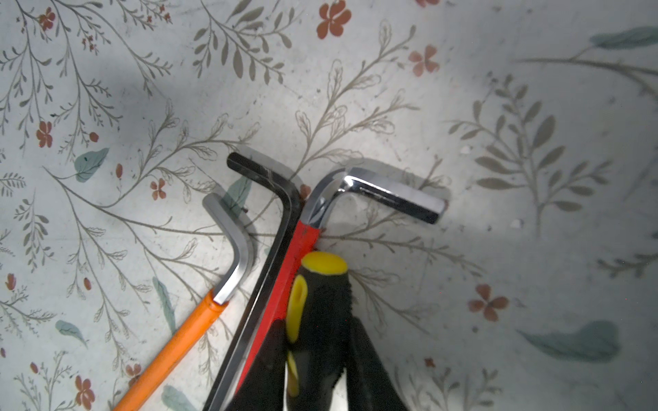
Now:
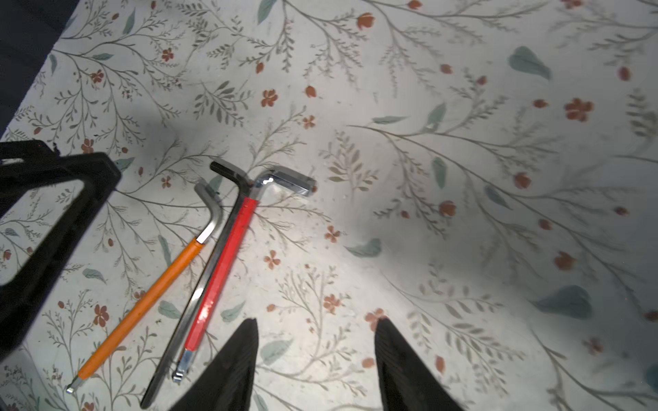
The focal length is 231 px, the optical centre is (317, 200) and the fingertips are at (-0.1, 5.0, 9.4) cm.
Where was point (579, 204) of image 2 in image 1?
out of view
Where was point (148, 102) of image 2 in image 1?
[121, 53]
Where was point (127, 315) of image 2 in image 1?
[120, 400]
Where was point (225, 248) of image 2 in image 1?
[265, 316]
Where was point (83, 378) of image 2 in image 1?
out of view
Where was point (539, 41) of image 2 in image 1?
out of view
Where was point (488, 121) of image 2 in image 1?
out of view
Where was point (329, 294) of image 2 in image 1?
out of view
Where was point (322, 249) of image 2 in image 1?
[464, 333]
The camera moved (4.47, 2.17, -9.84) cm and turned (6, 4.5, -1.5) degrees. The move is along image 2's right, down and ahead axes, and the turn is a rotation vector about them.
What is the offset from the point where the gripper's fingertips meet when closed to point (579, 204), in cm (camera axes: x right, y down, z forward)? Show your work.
Match in image 1: out of view, so can't triangulate
Estimated depth ~ 15.6 cm
Right of the camera = (x - centre x) * depth / focal length = (579 - 317) * 15.6 / 231 = 17.7 cm
Down from the camera = (y - centre y) * depth / focal length = (204 - 200) * 15.6 / 231 = 0.3 cm
Offset = (right, down, depth) - fingertips = (17.7, 0.3, 15.6) - (-0.1, 5.0, 9.4) = (17.8, -4.7, 6.2) cm
Between the fingers? no
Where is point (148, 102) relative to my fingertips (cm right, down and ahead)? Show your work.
Match in image 1: (121, 53)
Lens distortion: small
Corrected for the turn = (121, 53) rotated by (-6, -4.5, 1.5) degrees = (105, 71)
Parallax in x = 105 - 148 = -43 px
Pixels from centre = 105 - 317 = -212 px
Depth = (focal length * move right - pixels from centre * move ahead) / parallax = (231 * 4.47 - (-212) * (-9.84)) / (-43) = (1032.57 - 2086.08) / (-43) = -1053.51 / (-43) = 24.5 cm
Right of the camera ~ -18.0 cm
Down from the camera ~ -9.8 cm
Offset = (right, down, depth) - fingertips = (-18.0, -9.8, 24.5) - (-0.1, 5.0, 9.4) = (-17.9, -14.8, 15.1) cm
Between the fingers? no
